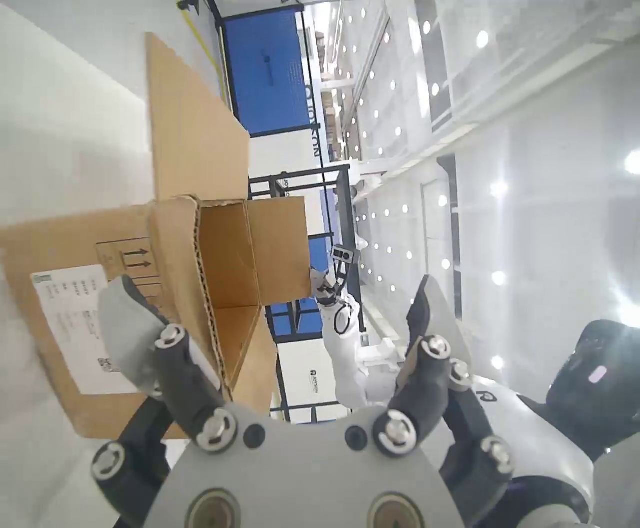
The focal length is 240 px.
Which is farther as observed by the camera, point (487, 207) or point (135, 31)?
point (487, 207)

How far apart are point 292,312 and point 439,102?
5.260 meters

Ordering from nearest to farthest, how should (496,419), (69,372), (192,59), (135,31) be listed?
(69,372) → (496,419) → (135,31) → (192,59)

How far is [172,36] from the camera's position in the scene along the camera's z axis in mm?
1687

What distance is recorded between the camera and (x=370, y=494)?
4.6 centimetres

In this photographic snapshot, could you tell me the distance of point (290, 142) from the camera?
3.017m

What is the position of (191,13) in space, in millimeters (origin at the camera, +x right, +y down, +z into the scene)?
(-1080, -2404, 2047)

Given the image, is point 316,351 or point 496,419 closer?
point 496,419

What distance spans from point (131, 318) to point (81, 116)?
1.200 feet

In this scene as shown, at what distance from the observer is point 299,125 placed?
2.975 m

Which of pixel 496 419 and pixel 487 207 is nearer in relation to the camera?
pixel 496 419

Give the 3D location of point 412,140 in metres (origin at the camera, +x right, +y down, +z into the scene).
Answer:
(2.207, -2.651, 4.841)

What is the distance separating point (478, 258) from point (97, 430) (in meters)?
5.439

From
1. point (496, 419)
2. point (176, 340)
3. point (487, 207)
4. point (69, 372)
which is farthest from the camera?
point (487, 207)

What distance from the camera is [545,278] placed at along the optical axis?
11.252 ft

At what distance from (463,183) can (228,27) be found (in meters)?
4.668

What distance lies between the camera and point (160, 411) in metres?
0.081

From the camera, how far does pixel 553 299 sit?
334.3cm

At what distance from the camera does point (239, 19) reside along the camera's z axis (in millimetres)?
2745

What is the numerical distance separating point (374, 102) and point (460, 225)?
128.01 inches

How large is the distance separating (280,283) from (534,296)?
477.3cm

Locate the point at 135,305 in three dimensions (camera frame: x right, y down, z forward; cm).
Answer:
(-6.2, 1.3, 8.5)

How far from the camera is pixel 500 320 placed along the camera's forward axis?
4.085 m
